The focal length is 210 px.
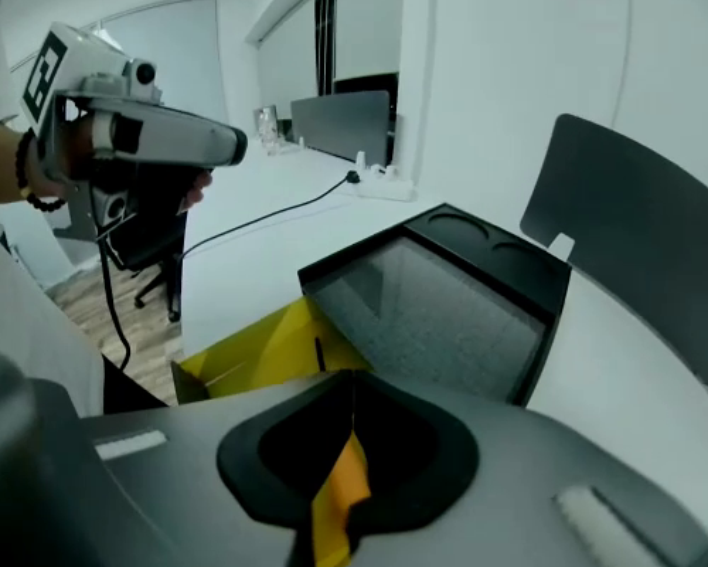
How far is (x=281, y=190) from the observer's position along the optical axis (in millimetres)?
549

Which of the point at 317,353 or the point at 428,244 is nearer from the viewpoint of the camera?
the point at 317,353

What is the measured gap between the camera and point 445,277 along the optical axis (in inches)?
8.35

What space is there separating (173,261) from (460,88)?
164.4cm

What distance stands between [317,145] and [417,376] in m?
1.059

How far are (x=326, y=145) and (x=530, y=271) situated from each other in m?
0.928

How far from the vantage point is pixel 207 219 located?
1.456 ft

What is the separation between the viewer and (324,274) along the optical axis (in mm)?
215

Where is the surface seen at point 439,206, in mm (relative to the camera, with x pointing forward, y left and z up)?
(294, -129, 114)

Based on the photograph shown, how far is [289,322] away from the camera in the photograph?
21.4cm

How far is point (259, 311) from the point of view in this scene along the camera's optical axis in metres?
0.257

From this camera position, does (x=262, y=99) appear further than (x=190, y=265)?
Yes

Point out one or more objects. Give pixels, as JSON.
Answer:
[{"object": "screwdriver", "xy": [344, 482]}]

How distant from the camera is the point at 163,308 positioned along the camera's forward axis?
113.7 cm

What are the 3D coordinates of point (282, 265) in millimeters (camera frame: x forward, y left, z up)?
(319, 110, 27)

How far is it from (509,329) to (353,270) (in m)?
0.159

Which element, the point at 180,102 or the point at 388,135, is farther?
the point at 180,102

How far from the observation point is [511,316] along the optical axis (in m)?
0.173
